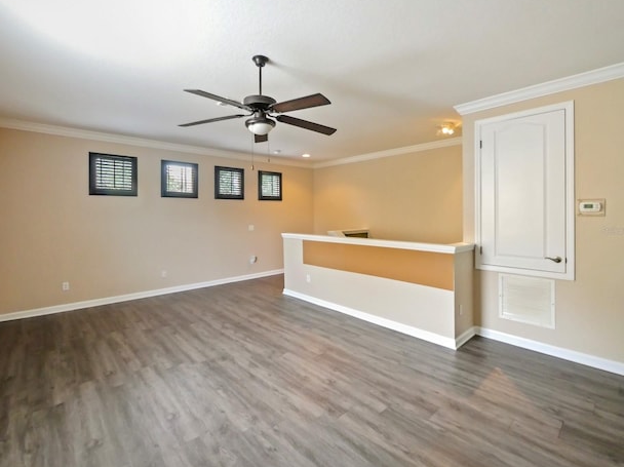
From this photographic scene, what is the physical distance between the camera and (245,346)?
328 centimetres

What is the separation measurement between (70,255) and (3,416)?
2979 mm

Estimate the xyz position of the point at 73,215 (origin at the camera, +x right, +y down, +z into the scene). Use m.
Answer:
(-3.66, -0.28, 4.55)

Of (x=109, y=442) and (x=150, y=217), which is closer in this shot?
(x=109, y=442)

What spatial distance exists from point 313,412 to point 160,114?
384 cm

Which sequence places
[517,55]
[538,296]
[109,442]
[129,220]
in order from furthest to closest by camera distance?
[129,220]
[538,296]
[517,55]
[109,442]

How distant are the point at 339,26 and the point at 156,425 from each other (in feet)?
9.94

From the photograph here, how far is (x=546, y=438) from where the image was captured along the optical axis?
6.30 ft

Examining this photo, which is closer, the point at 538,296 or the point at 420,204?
the point at 538,296

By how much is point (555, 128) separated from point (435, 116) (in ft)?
4.57

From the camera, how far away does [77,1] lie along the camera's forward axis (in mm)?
1796

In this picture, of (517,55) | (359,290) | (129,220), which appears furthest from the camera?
(129,220)

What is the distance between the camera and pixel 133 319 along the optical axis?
4.15 m

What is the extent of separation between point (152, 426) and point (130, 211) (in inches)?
157

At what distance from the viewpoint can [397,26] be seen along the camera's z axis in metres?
2.04

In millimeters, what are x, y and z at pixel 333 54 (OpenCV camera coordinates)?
(172, -1456, 2405)

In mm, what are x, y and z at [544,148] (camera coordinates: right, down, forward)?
(2367, -868, 3012)

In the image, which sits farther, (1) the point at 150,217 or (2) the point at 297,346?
(1) the point at 150,217

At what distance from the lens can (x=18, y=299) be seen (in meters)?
4.21

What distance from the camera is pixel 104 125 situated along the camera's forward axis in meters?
4.31

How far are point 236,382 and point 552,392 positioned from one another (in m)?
2.60

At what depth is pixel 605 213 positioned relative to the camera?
2.73 metres

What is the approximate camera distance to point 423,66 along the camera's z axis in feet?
8.57
